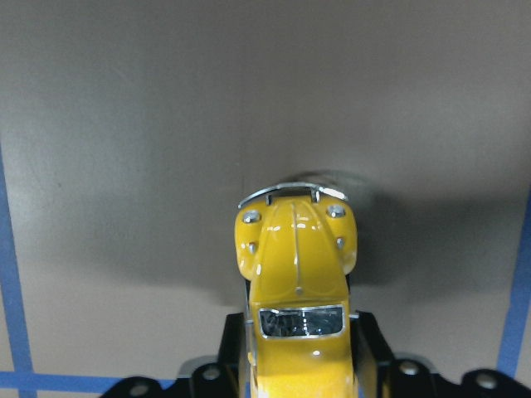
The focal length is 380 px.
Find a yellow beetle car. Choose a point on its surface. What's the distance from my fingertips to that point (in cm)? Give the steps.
Where the fingertips would meet: at (297, 338), depth: about 16.0 cm
Yellow beetle car: at (295, 238), depth: about 13.9 cm
Ahead = object depth - fingertip depth = 13.9 - 16.0 = -2.1 cm
Right of the fingertips: about -0.2 cm
Down from the fingertips: about -4.4 cm
Total distance = sqrt(ahead^2 + right^2 + down^2) = sqrt((-2.1)^2 + (-0.2)^2 + (-4.4)^2) = 4.9 cm
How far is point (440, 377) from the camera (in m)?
0.108
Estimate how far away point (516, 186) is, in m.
0.167
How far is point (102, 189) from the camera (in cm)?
17.2
